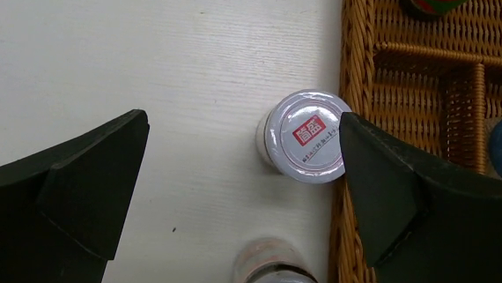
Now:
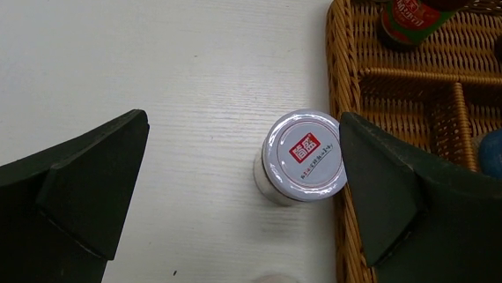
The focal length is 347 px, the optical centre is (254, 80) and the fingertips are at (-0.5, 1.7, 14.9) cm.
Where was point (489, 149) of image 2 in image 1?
[501, 137]
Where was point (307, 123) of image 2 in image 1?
[313, 103]
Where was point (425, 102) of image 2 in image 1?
[441, 78]
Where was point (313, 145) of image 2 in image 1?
[318, 127]
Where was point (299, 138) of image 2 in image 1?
[304, 120]
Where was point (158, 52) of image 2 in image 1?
[161, 6]
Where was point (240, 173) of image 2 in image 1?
[243, 139]
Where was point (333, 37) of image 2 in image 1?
[351, 2]
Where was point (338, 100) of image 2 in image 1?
[349, 71]
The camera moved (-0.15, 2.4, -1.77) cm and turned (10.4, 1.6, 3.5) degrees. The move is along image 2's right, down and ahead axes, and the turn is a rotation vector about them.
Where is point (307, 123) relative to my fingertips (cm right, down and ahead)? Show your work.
Same point in image 1: (313, 103)
Lens distortion: small
With the camera's turn undone = (313, 103) rotated by (-10.4, -1.6, -3.5) degrees = (308, 164)
Disparity in y = 164 − 123 = 41 px
Pixels from centre = 164 − 80 = 84 px
Depth = (focal length × move down − pixels from centre × move ahead) / disparity = (347 × 2.4 − 84 × (-1.77)) / 41 = (832.8 − (-148.68)) / 41 = 981.48 / 41 = 23.9 cm
Right of the camera = (x − centre x) × depth / focal length = (307 − 254) × 23.9 / 347 = 3.7 cm
Down from the camera = (y − centre y) × depth / focal length = (123 − 80) × 23.9 / 347 = 3.0 cm
From the fingertips = (right, down, depth) − fingertips = (3.7, 3.0, 23.9) − (-0.5, 1.7, 14.9) = (4.2, 1.3, 9.0) cm
Is that point where the fingertips would close? no
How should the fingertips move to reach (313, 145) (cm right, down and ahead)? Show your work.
Same point in image 1: (318, 127)
Lens distortion: small
With the camera's turn undone = (318, 127) rotated by (-10.4, -1.6, -3.5) degrees = (315, 189)
Disparity in y = 189 − 145 = 44 px
Pixels from centre = 189 − 80 = 109 px
Depth = (focal length × move down − pixels from centre × move ahead) / disparity = (347 × 2.4 − 109 × (-1.77)) / 44 = (832.8 − (-192.93)) / 44 = 1025.73 / 44 = 23.3 cm
Right of the camera = (x − centre x) × depth / focal length = (313 − 254) × 23.3 / 347 = 4.0 cm
Down from the camera = (y − centre y) × depth / focal length = (145 − 80) × 23.3 / 347 = 4.4 cm
From the fingertips = (right, down, depth) − fingertips = (4.0, 4.4, 23.3) − (-0.5, 1.7, 14.9) = (4.5, 2.7, 8.4) cm
Is that point where the fingertips would close? no
